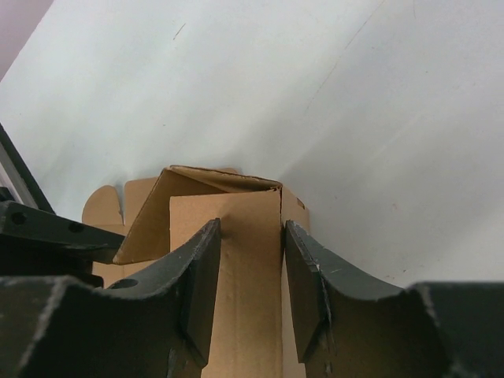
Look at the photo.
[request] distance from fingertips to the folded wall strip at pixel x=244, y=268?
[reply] 23 mm
